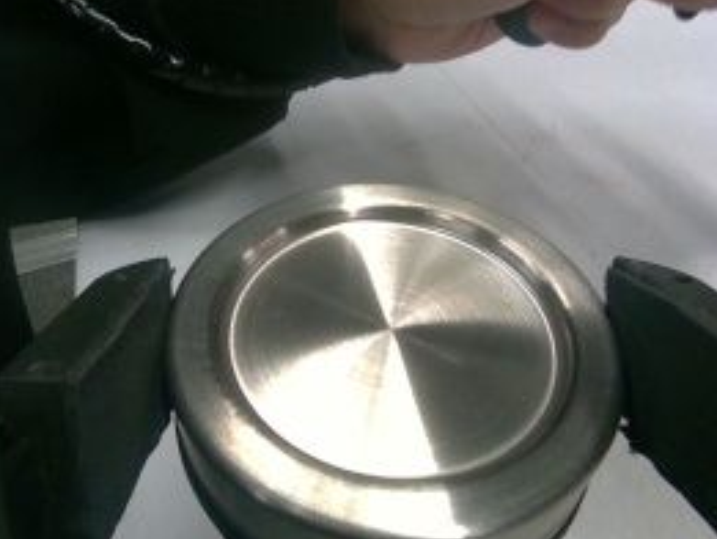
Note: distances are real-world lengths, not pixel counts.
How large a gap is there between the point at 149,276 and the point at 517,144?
228mm

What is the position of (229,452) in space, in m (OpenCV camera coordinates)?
(-0.016, 0.023, 0.075)

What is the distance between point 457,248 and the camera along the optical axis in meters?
0.100

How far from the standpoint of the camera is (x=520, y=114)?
0.972ft

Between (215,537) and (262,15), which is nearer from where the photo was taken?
(215,537)

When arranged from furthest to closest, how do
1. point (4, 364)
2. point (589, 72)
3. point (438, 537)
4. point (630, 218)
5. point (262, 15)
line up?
1. point (4, 364)
2. point (589, 72)
3. point (630, 218)
4. point (262, 15)
5. point (438, 537)

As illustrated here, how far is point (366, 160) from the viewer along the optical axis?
27.7cm

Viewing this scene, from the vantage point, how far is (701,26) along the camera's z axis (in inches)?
13.59

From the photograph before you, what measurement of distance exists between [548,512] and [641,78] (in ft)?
0.976

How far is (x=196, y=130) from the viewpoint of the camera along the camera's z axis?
0.230 m

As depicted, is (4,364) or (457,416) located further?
(4,364)

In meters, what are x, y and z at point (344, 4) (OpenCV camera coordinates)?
(-0.005, -0.088, 0.197)

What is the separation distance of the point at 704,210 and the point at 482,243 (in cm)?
18.2

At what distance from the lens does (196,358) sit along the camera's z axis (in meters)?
0.083

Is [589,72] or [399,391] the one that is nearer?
[399,391]

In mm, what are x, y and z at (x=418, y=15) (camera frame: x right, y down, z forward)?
(19, -80, 187)

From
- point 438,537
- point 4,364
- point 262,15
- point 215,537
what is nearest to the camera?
point 438,537

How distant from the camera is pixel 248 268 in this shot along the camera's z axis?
95 millimetres

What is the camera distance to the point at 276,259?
0.319 feet

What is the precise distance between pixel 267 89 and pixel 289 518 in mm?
180

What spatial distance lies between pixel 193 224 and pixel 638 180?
0.621 feet

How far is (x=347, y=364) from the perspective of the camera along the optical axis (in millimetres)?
86
